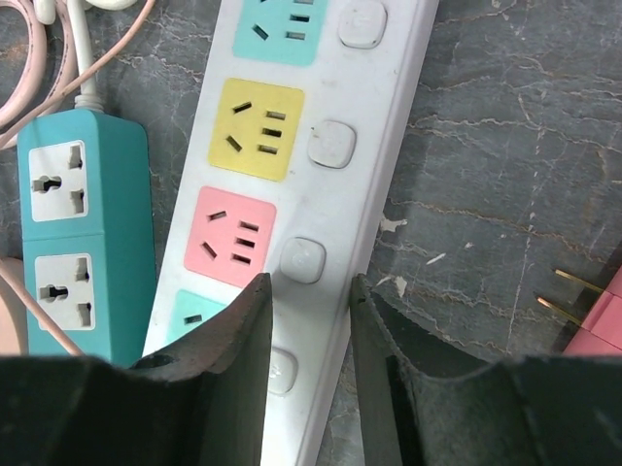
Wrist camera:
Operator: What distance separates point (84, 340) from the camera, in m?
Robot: Somewhere near 0.182 m.
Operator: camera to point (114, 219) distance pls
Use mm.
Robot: Approximately 183 mm.
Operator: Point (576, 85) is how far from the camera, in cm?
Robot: 14.7 cm.
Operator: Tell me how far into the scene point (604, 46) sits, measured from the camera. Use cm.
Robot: 14.4 cm or so.
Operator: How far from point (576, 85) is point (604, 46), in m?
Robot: Close to 0.015 m.
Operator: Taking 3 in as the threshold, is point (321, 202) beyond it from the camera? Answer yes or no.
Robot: yes
